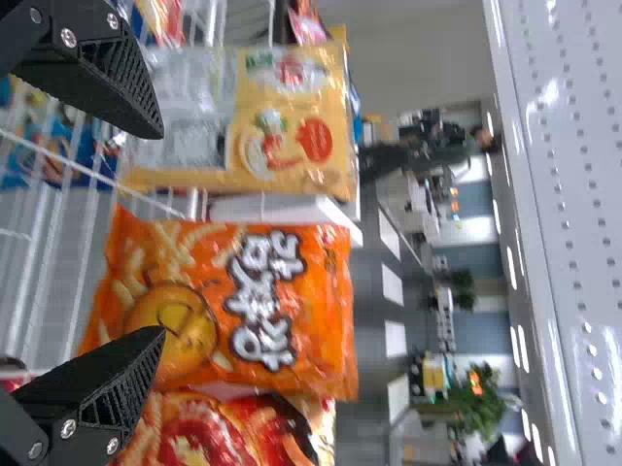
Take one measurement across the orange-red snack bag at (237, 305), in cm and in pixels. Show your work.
Physical size ≈ 22.1 cm
Edges: (96, 294), (351, 315)
Size in the image = √((351 − 96)² + (315 − 294)²) = 256 px
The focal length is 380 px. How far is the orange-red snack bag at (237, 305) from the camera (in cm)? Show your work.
Depth = focal length × physical size / size in the image = 380 × 22.1 / 256 = 32.8 cm
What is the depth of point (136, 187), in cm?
37.0
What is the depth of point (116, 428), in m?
0.117
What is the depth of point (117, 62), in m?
0.117
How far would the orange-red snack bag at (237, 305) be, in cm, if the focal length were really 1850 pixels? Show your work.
Depth = focal length × physical size / size in the image = 1850 × 22.1 / 256 = 159.7 cm
